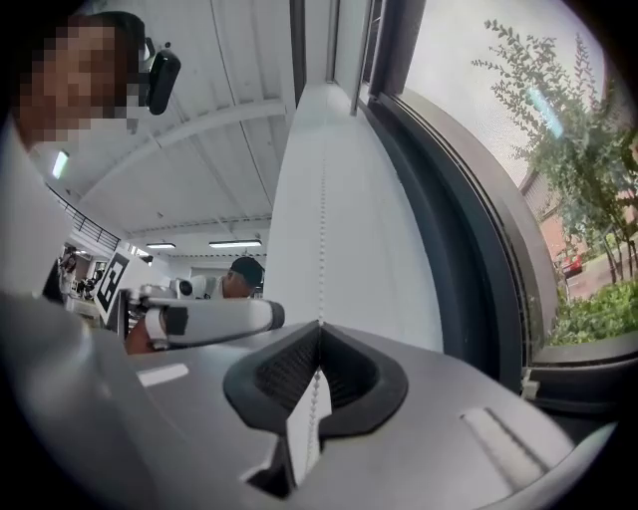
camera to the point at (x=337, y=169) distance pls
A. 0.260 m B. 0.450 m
A. 0.260 m
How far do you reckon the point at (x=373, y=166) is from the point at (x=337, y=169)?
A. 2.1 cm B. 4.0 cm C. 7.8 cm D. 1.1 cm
C. 7.8 cm
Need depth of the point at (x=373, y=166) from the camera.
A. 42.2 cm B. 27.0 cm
B. 27.0 cm
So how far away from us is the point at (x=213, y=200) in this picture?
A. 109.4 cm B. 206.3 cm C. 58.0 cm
B. 206.3 cm
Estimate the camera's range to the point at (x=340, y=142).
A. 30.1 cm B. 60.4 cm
A. 30.1 cm
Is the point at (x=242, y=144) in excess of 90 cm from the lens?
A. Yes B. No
A. Yes
